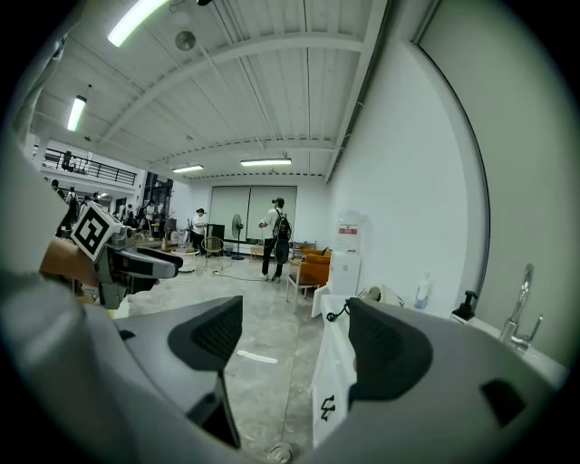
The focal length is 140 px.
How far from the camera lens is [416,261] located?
0.587 metres

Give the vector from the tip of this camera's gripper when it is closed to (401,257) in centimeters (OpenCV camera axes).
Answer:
(69.3, 10.0, 62.8)

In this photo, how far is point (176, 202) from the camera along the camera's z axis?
4505mm

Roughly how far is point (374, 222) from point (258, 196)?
12.829 feet

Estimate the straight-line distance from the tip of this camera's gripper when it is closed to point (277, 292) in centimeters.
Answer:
236.1

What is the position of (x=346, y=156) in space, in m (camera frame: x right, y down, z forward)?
(1.006, -1.457, 2.281)

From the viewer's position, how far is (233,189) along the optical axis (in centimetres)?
434.3

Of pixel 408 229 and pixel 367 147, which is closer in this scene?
pixel 408 229

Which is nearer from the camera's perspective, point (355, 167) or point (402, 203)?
point (402, 203)

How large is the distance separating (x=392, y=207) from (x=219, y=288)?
2597mm

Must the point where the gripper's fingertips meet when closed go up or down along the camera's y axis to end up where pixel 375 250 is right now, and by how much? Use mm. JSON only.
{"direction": "down", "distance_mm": 95}

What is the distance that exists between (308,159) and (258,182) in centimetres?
188.6

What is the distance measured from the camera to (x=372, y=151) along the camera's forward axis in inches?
46.64

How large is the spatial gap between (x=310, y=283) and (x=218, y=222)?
4.090 m

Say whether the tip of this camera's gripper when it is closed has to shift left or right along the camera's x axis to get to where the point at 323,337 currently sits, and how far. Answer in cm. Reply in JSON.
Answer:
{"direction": "right", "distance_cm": 15.5}

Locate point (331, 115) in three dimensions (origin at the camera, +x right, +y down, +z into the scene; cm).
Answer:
(61.0, -189.1, 174.9)

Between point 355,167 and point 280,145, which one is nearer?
point 355,167

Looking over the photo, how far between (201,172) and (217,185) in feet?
2.372

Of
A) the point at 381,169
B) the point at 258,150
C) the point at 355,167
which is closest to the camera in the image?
the point at 381,169

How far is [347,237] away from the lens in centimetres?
143.1

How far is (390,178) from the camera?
0.896 meters

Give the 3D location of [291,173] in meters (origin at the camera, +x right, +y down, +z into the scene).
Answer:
(-0.055, -1.999, 4.325)

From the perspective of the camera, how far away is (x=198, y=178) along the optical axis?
438.0 centimetres

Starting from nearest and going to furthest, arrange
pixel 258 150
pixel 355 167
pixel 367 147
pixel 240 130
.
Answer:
pixel 367 147
pixel 355 167
pixel 240 130
pixel 258 150

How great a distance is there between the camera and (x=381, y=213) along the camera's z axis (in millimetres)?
1049

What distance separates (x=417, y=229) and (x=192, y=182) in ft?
20.465

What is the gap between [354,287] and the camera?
1.382m
